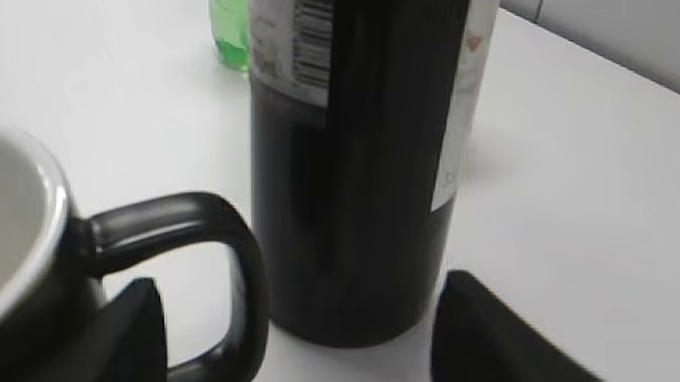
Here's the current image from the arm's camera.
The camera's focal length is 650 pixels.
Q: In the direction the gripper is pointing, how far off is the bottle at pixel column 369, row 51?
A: 5.9 centimeters
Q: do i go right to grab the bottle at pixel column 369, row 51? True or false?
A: true
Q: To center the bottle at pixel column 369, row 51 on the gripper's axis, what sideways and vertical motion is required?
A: right by 1.8 centimeters and up by 3.9 centimeters
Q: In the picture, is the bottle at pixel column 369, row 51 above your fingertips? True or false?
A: true
